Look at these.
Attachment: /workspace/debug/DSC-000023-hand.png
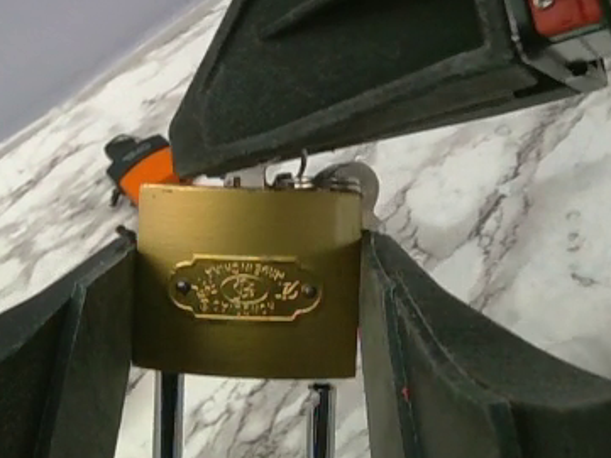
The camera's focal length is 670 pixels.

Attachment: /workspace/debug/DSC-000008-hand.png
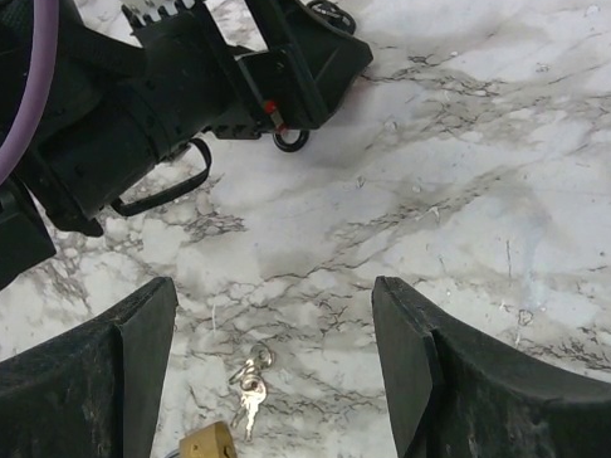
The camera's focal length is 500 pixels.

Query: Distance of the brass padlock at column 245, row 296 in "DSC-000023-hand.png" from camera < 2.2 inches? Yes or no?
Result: no
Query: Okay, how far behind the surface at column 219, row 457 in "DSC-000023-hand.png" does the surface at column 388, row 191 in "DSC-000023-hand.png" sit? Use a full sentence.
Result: The additional distance from the camera to the surface at column 388, row 191 in "DSC-000023-hand.png", beyond the surface at column 219, row 457 in "DSC-000023-hand.png", is 2.7 inches.
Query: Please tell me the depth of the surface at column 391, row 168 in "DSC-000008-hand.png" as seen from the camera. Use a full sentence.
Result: The surface at column 391, row 168 in "DSC-000008-hand.png" lies at roughly 13.2 inches from the camera.
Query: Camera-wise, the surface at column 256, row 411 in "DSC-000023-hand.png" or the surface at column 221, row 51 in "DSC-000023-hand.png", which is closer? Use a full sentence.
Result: Depth-wise, of the surface at column 256, row 411 in "DSC-000023-hand.png" and the surface at column 221, row 51 in "DSC-000023-hand.png", the nearer is the surface at column 221, row 51 in "DSC-000023-hand.png".
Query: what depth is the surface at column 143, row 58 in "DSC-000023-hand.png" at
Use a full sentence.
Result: In camera coordinates, the surface at column 143, row 58 in "DSC-000023-hand.png" has a depth of 23.8 inches.
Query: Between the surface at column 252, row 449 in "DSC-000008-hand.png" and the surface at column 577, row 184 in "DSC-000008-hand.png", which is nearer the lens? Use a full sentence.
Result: Depth-wise, of the surface at column 577, row 184 in "DSC-000008-hand.png" and the surface at column 252, row 449 in "DSC-000008-hand.png", the nearer is the surface at column 577, row 184 in "DSC-000008-hand.png".
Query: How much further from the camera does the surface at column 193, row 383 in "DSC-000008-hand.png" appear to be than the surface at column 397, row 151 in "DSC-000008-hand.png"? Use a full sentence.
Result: The surface at column 193, row 383 in "DSC-000008-hand.png" sits deeper in the scene than the surface at column 397, row 151 in "DSC-000008-hand.png", by 2.2 inches.
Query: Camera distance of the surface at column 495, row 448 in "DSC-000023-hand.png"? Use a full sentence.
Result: The surface at column 495, row 448 in "DSC-000023-hand.png" sits 2.4 inches from the camera.
